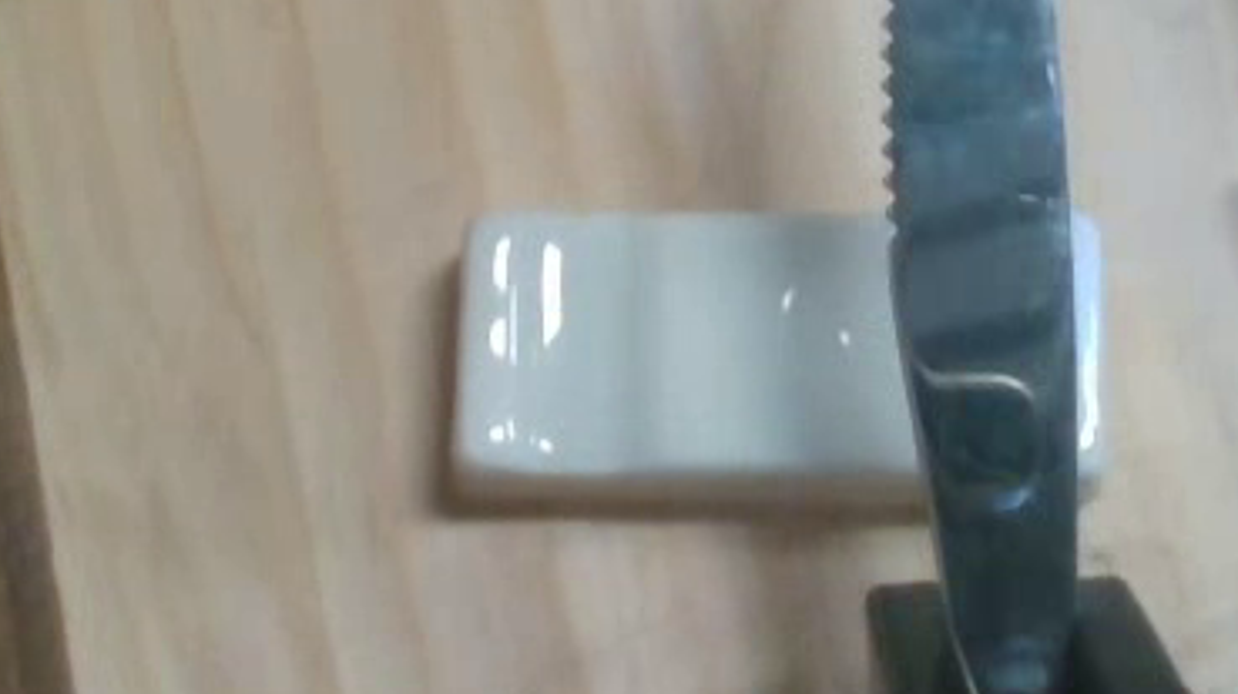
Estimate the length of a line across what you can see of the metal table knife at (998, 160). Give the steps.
True size ≈ 1.4 cm
Endpoints: (894, 165), (1065, 157)
Size in pixels = √((1065 − 894)² + (165 − 157)²) = 171 px
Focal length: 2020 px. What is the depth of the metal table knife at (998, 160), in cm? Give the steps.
Distance = focal length × true size / size in pixels = 2020 × 1.4 / 171 = 16.5 cm
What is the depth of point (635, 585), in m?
0.25
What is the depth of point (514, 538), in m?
0.25
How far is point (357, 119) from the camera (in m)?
0.26
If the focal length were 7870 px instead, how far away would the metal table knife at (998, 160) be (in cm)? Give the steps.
Distance = focal length × true size / size in pixels = 7870 × 1.4 / 171 = 64.4 cm
